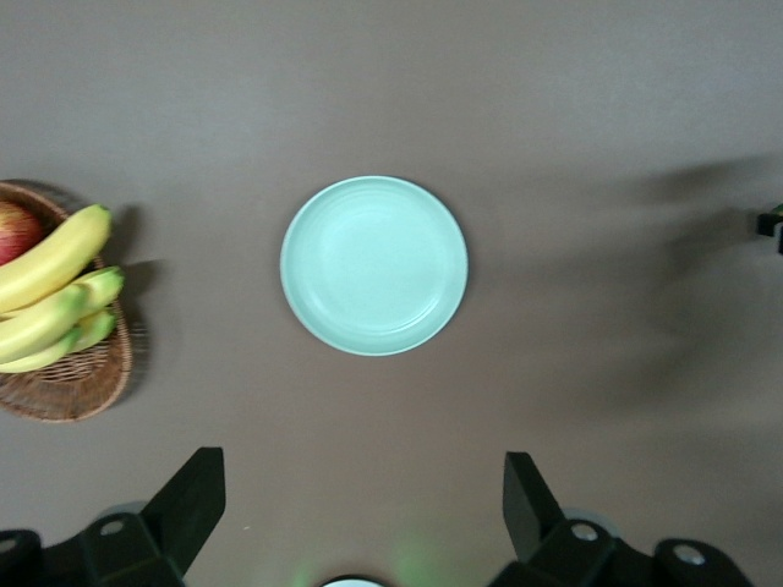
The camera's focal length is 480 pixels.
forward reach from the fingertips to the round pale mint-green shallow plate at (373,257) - 0.372m
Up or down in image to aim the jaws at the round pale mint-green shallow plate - up
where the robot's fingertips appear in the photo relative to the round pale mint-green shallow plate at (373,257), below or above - below
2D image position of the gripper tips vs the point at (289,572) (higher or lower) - higher
